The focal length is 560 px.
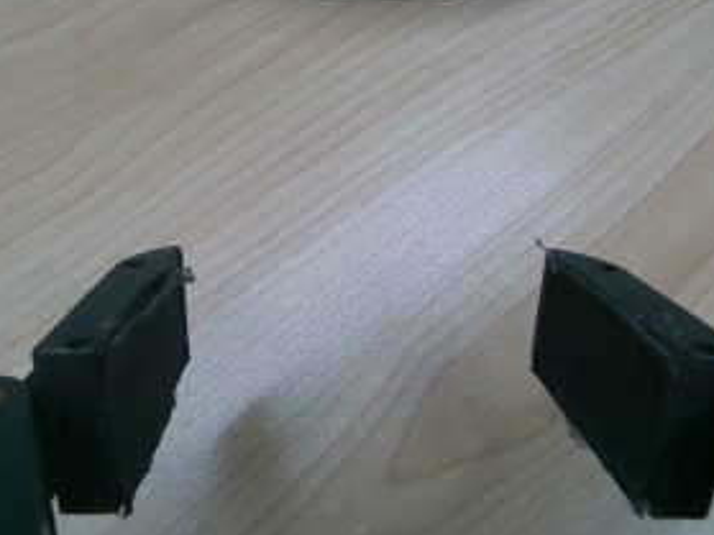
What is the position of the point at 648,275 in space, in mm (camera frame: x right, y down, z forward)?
(67, 2, 134)

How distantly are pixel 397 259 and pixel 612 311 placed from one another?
0.209 feet

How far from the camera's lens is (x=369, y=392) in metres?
0.121

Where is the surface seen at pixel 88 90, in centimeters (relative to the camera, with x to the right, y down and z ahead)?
(-8.7, -5.7, 17.1)

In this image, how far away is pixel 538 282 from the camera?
134 millimetres

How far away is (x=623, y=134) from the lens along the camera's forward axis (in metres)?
0.156

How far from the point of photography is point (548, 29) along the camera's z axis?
180 mm

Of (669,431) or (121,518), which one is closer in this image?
(669,431)

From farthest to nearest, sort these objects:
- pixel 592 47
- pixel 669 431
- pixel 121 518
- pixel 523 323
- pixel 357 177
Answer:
pixel 592 47 → pixel 357 177 → pixel 523 323 → pixel 121 518 → pixel 669 431

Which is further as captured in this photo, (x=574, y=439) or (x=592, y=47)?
(x=592, y=47)

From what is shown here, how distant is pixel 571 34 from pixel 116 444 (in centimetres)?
17.5

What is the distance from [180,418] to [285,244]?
0.160ft

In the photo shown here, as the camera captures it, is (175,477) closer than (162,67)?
Yes

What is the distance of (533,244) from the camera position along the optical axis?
139 millimetres

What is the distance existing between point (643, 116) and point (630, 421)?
0.367 feet

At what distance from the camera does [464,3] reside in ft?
0.617

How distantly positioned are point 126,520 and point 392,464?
2.13 inches

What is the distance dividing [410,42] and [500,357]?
108 millimetres

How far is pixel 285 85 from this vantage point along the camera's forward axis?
0.556 ft

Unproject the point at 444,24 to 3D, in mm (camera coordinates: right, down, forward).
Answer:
(28, -80, 183)

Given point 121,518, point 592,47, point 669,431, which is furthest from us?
point 592,47

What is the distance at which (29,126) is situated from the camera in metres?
0.163

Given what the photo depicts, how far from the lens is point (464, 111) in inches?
6.39
